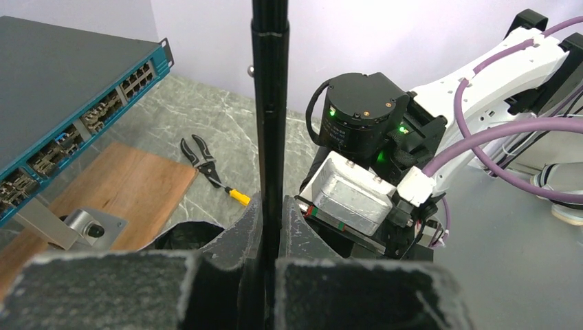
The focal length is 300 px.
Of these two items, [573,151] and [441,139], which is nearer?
[441,139]

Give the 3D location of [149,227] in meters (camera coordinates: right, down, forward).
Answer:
(-0.276, 0.118, 0.578)

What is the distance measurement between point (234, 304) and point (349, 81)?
0.220 meters

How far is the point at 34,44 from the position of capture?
0.408 m

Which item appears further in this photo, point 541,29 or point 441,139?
point 541,29

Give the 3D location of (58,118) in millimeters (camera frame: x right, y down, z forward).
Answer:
(-244, -51, 308)

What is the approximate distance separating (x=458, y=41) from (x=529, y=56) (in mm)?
347

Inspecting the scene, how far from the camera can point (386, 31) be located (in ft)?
2.171

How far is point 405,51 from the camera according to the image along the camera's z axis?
681 mm

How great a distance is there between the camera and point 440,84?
1.083 ft

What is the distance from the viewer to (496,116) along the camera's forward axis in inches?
16.51

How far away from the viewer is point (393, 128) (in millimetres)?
267

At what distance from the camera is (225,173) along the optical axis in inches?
27.45

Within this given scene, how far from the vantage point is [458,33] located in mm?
622

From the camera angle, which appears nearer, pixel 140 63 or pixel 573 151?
pixel 140 63

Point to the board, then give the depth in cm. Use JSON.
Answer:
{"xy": [126, 189], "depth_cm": 62.3}

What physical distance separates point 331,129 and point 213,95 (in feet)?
2.295

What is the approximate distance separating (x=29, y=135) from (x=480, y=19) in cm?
75.9

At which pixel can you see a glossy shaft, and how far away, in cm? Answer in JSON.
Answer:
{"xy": [270, 103], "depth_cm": 6.6}
